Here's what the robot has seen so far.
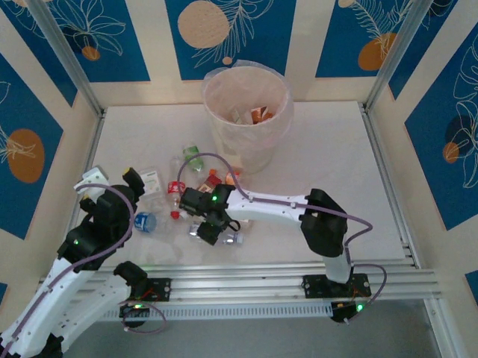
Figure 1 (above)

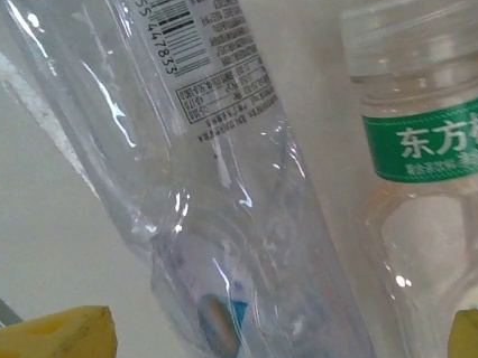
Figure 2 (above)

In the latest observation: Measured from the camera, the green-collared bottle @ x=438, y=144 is 10.6 centimeters away.
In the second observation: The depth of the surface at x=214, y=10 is 10.7 centimeters.
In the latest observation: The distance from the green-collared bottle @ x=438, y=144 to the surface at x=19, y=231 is 14.0 centimeters.
